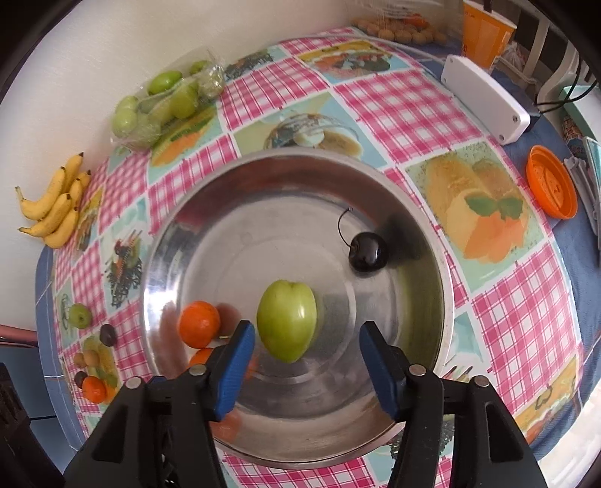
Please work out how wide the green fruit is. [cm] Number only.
3.8
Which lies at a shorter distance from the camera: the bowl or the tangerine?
tangerine
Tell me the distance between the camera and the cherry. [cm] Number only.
14.5
